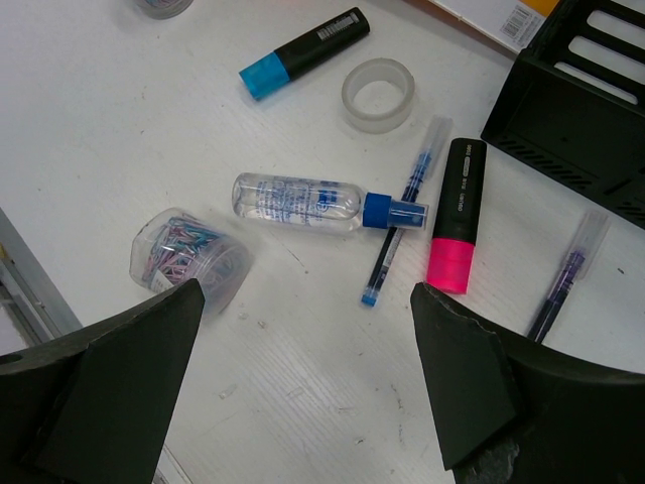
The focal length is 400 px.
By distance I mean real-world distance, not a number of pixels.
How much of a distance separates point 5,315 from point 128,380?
298 millimetres

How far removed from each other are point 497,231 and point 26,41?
17.55 inches

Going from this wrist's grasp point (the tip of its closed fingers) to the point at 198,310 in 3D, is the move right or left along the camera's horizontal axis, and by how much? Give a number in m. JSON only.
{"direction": "left", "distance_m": 0.040}

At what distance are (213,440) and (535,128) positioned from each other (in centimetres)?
28.7

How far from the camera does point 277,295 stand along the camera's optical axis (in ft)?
0.92

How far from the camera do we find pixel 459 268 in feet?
0.81

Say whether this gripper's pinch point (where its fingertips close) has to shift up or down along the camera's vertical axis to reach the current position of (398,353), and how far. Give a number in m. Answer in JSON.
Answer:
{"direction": "down", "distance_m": 0.053}

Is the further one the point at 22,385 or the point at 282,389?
the point at 282,389

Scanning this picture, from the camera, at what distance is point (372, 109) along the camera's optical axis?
0.965ft

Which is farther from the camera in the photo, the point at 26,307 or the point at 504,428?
the point at 26,307

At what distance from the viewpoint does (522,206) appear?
262 millimetres

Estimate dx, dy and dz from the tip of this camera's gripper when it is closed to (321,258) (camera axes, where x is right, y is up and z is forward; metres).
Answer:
(0.006, 0.009, 0.130)

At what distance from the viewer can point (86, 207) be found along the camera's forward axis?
0.32 meters

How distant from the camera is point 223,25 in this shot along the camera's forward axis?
33.1cm

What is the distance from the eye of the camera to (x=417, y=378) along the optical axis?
253mm

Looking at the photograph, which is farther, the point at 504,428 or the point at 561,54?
the point at 561,54

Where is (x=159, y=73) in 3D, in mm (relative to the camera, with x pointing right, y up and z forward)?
(-139, 149, 333)

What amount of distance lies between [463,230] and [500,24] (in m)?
0.15

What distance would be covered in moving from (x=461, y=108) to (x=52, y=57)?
36.2cm

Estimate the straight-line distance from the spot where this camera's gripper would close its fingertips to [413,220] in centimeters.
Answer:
12.4

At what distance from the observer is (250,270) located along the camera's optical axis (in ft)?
0.94

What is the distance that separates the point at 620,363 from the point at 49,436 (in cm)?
28.4

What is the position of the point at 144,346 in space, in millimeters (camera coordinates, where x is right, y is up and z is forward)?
(-47, -26, 103)

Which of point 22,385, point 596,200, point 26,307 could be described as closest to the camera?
point 22,385

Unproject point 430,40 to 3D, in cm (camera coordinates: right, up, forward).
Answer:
(8.2, 15.7, 29.6)

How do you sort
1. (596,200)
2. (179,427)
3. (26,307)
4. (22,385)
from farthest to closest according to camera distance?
(26,307)
(179,427)
(596,200)
(22,385)

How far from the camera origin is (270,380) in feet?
0.88
